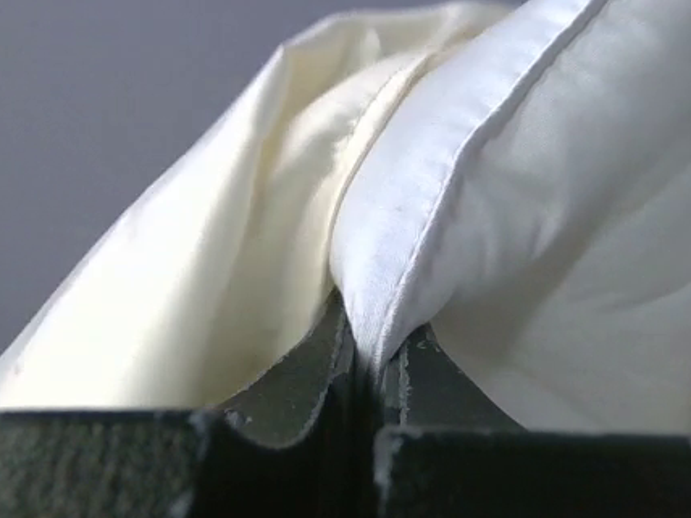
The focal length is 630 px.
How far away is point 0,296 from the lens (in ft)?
1.991

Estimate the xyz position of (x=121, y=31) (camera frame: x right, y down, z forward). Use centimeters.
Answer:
(-19.2, -19.7, 55.5)

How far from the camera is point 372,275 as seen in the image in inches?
4.28

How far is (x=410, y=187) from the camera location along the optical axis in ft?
0.371

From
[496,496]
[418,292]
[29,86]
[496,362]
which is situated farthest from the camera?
[29,86]

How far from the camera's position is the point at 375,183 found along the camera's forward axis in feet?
0.393

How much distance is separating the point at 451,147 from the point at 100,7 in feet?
1.704

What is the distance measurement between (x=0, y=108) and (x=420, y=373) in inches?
22.03

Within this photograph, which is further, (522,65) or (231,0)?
(231,0)

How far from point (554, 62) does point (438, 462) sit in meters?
0.111

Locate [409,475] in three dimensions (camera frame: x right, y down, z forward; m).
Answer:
(0.003, 0.011, 0.032)

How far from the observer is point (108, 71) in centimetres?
56.4

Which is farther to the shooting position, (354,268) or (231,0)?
(231,0)

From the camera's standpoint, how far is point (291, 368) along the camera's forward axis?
0.317ft

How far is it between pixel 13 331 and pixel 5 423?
0.659 m

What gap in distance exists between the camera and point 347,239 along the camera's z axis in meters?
0.117

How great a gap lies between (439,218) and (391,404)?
38mm

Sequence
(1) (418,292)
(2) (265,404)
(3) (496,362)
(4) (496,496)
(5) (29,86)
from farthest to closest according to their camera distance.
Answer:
(5) (29,86), (3) (496,362), (1) (418,292), (2) (265,404), (4) (496,496)

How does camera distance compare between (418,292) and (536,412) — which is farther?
(536,412)

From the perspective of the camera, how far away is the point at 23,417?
0.036 metres

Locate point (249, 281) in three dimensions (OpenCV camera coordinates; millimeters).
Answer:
(-21, 5, 145)

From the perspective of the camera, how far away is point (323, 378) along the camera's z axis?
3.59 inches

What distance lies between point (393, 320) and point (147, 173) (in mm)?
551
